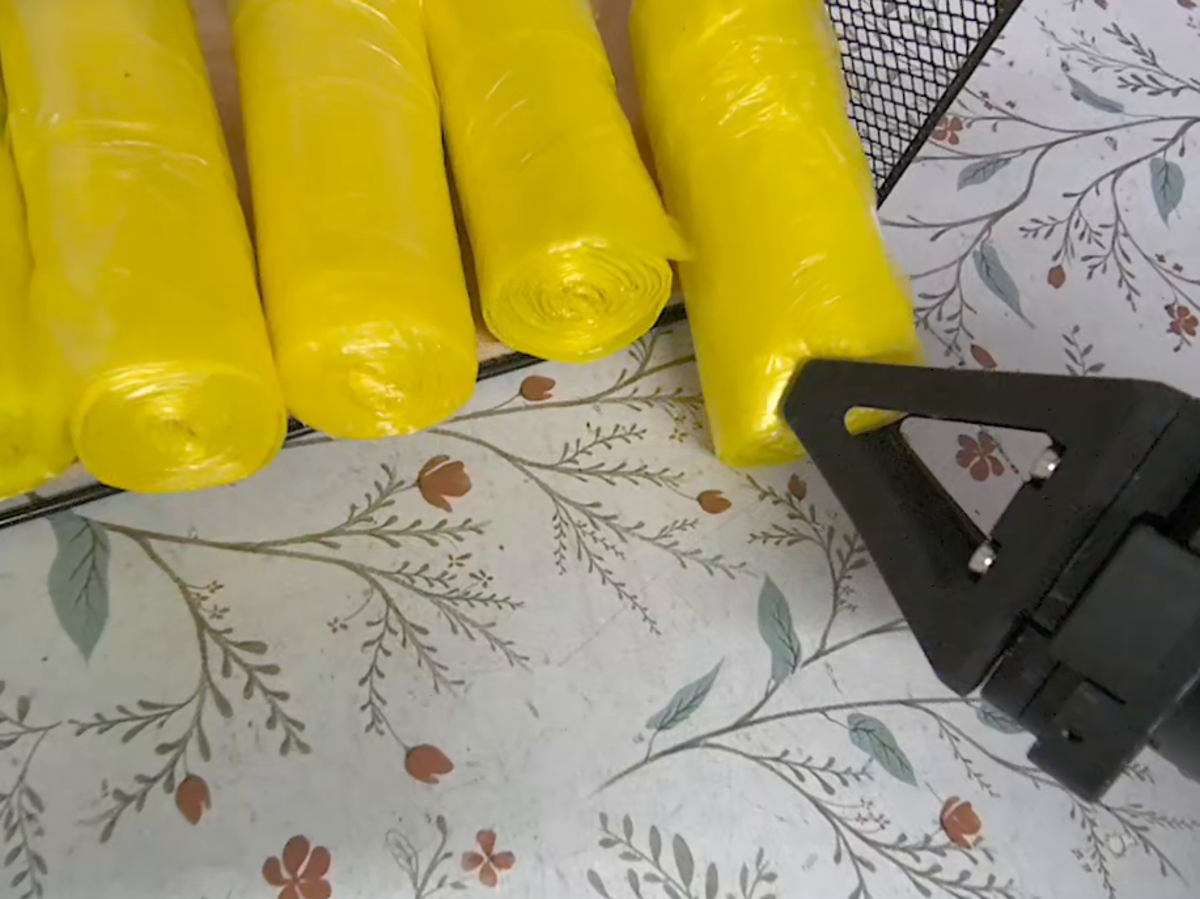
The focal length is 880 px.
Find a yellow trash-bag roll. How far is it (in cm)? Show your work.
Pixel: (138, 229)
Edge pixels: (27, 214), (232, 171)
Size in pixels = sqrt((232 - 27)**2 + (214 - 171)**2) = 209 px
Real size ~ 4.4 cm
Depth = focal length * real size / size in pixels = 880 * 4.4 / 209 = 18.5 cm
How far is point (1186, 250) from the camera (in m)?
0.31
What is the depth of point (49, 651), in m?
0.21
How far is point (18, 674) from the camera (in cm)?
21.2
